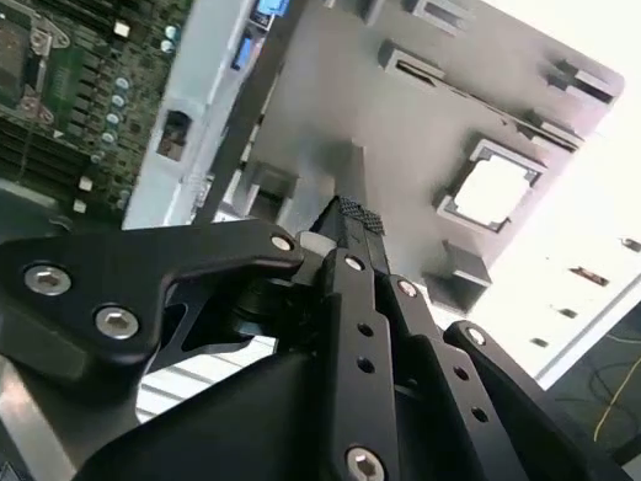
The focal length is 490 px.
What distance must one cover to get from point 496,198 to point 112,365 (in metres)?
0.332

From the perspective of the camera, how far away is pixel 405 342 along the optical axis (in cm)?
10.9

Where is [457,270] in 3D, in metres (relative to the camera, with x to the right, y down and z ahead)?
(0.101, 0.022, 0.361)

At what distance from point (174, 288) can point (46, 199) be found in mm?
342

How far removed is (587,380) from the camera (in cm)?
155.0

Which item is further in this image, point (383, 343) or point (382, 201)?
point (382, 201)

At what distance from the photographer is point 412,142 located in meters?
0.352

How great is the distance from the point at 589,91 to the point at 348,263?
0.266 meters

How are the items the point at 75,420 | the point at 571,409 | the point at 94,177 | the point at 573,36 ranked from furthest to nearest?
the point at 571,409
the point at 94,177
the point at 573,36
the point at 75,420

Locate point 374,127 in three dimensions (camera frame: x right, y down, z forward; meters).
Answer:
(0.038, -0.080, 0.348)

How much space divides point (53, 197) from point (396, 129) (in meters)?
0.267

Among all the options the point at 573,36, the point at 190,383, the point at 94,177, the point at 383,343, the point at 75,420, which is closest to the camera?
the point at 75,420

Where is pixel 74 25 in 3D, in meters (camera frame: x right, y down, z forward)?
(-0.158, -0.138, 0.311)

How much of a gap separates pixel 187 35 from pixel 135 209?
0.246 feet

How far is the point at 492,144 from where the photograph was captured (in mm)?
339

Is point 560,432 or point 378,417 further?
point 560,432

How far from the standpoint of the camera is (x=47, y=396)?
6.8 cm

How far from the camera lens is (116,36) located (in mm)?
311

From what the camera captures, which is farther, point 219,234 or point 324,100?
point 324,100

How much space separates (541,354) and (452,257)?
0.164 meters

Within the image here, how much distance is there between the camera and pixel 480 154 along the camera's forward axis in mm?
344

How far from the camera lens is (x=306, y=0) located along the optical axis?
12.08 inches

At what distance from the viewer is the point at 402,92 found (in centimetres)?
33.5
